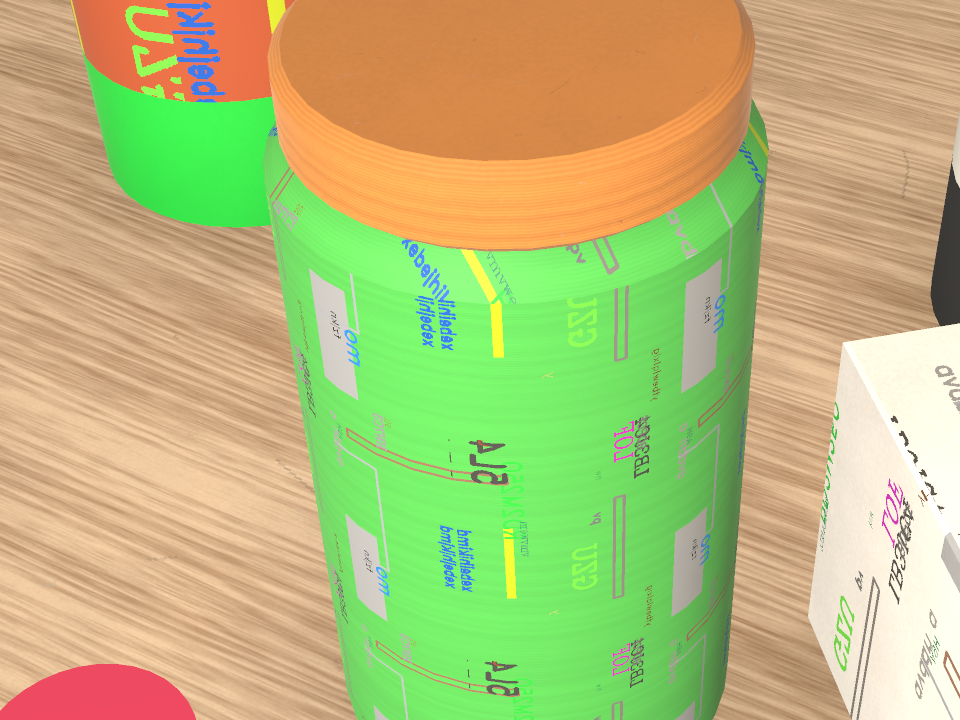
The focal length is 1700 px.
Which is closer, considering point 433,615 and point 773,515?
point 433,615

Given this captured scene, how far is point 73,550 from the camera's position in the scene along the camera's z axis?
1.226 feet

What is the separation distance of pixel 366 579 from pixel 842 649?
0.101 m

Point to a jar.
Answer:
(522,342)

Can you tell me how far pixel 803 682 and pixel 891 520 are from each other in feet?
0.204

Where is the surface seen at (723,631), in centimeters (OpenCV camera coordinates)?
(4.5, 5.0, 31.2)

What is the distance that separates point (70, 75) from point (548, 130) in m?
0.329

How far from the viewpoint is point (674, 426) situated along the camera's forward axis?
0.255 metres

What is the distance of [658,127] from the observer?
0.734ft

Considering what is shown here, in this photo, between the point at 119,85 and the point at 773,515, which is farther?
the point at 119,85

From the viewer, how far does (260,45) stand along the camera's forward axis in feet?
1.385

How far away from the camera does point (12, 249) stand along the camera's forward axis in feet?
1.496

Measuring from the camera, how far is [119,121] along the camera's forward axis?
1.480 feet

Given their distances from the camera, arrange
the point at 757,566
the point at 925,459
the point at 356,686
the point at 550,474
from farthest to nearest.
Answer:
the point at 757,566 → the point at 356,686 → the point at 925,459 → the point at 550,474

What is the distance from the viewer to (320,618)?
356 mm

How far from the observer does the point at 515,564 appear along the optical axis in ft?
0.870

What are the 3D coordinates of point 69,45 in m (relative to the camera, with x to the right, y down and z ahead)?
(-0.129, -0.099, 0.533)

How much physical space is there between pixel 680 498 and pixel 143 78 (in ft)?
0.732
